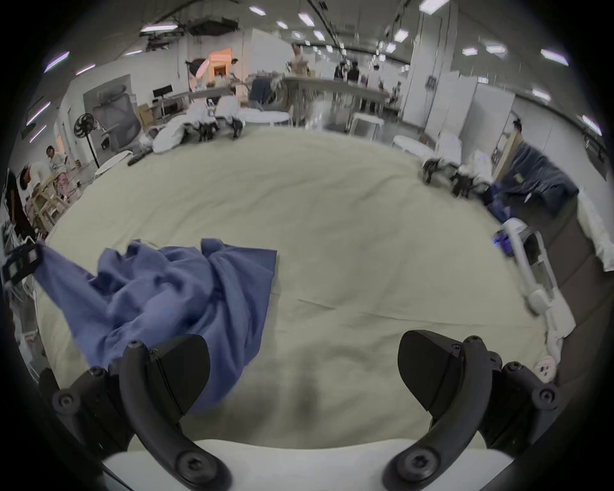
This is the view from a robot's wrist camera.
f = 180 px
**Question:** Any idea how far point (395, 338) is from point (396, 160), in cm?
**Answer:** 49.4 centimetres

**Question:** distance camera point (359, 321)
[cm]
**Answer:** 18.6 centimetres

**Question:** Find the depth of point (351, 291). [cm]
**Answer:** 20.9 centimetres

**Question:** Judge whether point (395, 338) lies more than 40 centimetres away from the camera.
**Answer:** no

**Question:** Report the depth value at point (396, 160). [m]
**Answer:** 0.465 metres

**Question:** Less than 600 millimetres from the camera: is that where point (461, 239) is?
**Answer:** yes

